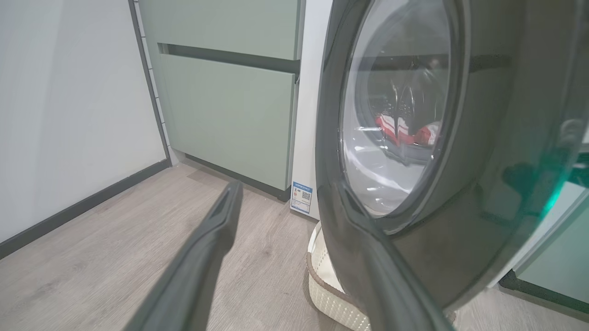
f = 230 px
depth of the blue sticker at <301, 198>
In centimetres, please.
76
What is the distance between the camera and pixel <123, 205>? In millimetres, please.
824
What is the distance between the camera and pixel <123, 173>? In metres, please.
0.88
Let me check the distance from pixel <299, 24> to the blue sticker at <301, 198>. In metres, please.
0.49
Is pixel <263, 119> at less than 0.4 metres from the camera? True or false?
false
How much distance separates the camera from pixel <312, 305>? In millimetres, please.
568
